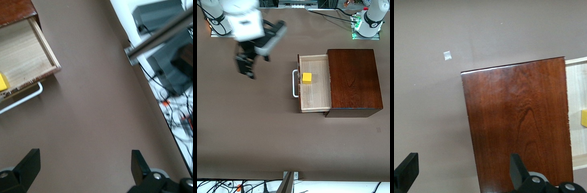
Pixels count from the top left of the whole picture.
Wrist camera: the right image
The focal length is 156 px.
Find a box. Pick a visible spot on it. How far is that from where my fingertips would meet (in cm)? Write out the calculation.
Where the fingertips would meet: pixel (464, 157), depth ≈ 16.4 cm
Box: pixel (517, 120), depth ≈ 39.4 cm
Ahead = object depth − fingertip depth = 39.4 − 16.4 = 23.0 cm
Right of the fingertips ≈ 12.0 cm
Down from the fingertips ≈ -0.5 cm
Total distance = √(ahead² + right² + down²) = √(23.0² + 12.0² + (-0.5)²) = 25.9 cm
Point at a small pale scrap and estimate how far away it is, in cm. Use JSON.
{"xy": [448, 55], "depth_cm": 57.6}
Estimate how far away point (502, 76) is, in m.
0.379
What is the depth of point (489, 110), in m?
0.391
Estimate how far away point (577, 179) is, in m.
0.646
